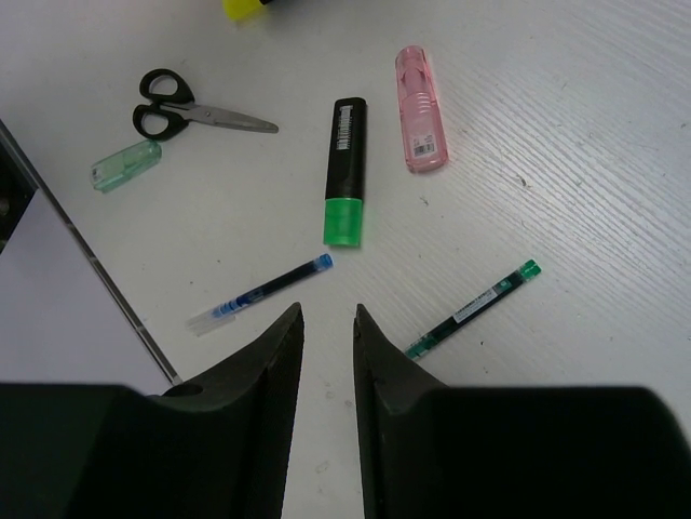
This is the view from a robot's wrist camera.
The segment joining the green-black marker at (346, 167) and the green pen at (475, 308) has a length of 128 millimeters.
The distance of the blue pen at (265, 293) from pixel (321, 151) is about 116 millimeters.
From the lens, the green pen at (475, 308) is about 260 millimeters away.
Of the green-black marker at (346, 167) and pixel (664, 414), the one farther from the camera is the green-black marker at (346, 167).
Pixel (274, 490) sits 100 millimeters from the camera.
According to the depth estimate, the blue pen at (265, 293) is 327 millimeters from the camera.
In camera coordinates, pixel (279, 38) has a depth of 339 millimeters.
